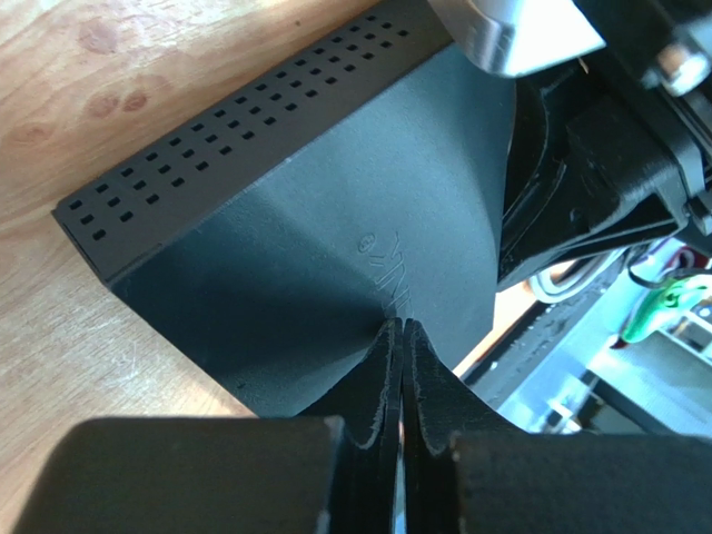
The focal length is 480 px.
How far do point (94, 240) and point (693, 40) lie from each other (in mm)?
102

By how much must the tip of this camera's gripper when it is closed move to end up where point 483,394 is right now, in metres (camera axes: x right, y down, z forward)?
(0.093, 0.087, 0.244)

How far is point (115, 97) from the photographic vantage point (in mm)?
86

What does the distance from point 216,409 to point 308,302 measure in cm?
6.2

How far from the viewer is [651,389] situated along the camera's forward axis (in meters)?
4.02

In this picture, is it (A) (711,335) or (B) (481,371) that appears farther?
(A) (711,335)

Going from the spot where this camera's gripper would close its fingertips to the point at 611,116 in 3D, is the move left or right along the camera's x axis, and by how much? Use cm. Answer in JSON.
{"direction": "right", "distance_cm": 4.4}

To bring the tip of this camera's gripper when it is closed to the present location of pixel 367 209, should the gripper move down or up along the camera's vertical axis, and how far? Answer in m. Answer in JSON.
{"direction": "up", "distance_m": 0.033}

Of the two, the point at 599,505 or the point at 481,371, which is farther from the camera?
the point at 481,371

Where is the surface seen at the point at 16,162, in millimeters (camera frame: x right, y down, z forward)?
(-54, -17, 82)

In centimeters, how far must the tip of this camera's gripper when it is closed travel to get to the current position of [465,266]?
3.6

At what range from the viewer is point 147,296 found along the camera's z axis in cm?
8.9

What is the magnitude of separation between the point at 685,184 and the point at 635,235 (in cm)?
6.6

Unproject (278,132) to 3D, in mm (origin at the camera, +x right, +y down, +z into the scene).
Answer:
(-15, -26, 95)

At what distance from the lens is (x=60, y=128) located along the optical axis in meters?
0.08

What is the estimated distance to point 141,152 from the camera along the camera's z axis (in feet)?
0.31

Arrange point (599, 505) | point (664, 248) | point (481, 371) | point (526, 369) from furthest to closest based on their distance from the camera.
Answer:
point (664, 248) > point (526, 369) > point (481, 371) > point (599, 505)

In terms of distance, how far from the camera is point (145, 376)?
0.13m

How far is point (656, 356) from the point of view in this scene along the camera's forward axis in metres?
4.13

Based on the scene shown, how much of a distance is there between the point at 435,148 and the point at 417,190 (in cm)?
1.2

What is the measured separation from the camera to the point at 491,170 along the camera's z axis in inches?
5.62

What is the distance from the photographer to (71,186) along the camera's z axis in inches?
3.54

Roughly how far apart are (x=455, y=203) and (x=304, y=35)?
62 mm

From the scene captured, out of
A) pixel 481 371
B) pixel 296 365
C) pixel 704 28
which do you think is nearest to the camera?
pixel 704 28

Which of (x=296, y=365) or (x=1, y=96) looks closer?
(x=1, y=96)

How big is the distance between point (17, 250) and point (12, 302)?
11mm

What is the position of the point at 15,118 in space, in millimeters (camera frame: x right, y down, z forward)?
(-52, -23, 79)
